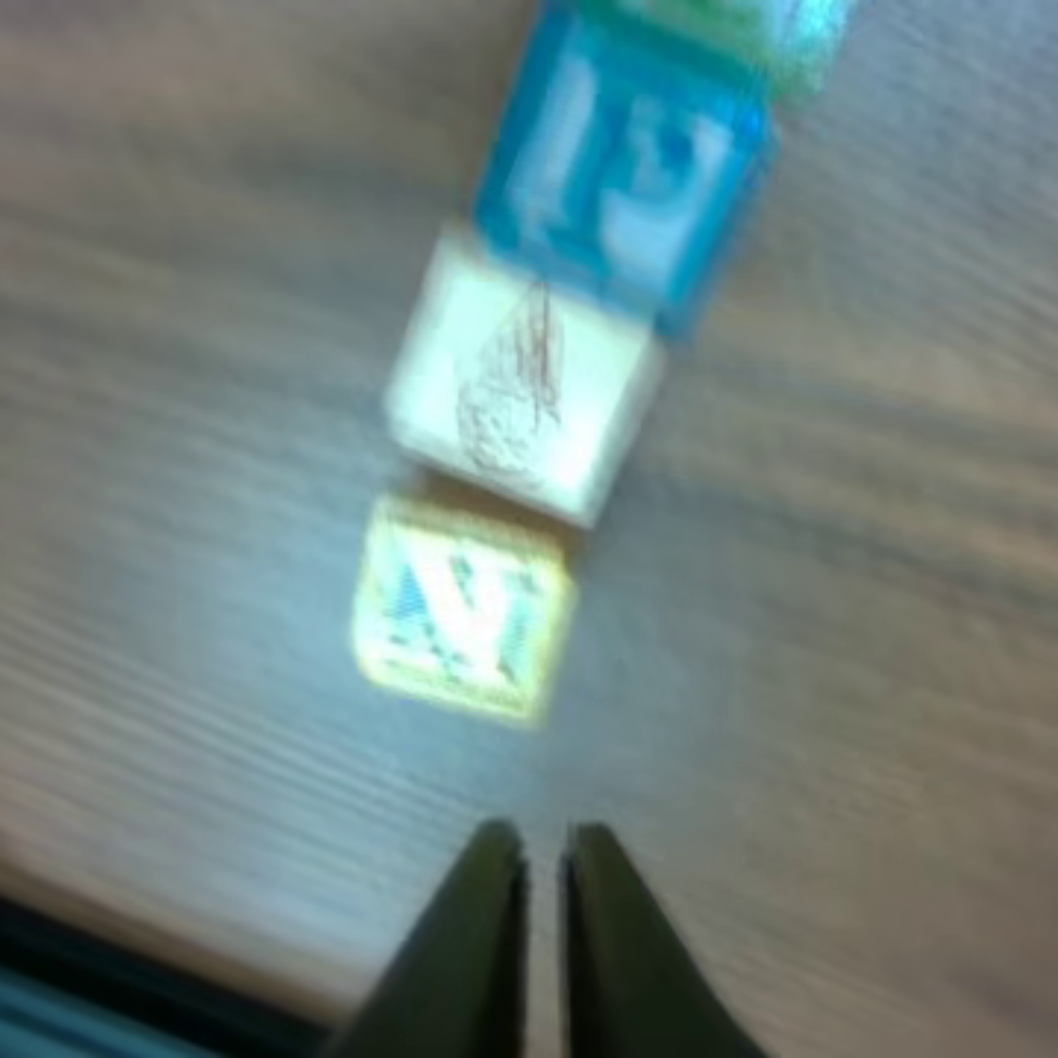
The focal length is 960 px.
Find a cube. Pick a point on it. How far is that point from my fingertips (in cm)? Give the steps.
Where the fingertips would meet: pixel (536, 875), depth ≈ 9.5 cm
Cube: pixel (636, 127), depth ≈ 11.4 cm
Ahead = object depth - fingertip depth = 11.4 - 9.5 = 1.9 cm
Right of the fingertips ≈ 1.2 cm
Down from the fingertips ≈ -8.2 cm
Straight-line distance = √(ahead² + right² + down²) = √(1.9² + 1.2² + (-8.2)²) = 8.5 cm
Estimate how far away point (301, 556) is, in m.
0.181
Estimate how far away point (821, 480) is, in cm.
16.1
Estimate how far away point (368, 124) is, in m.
0.146
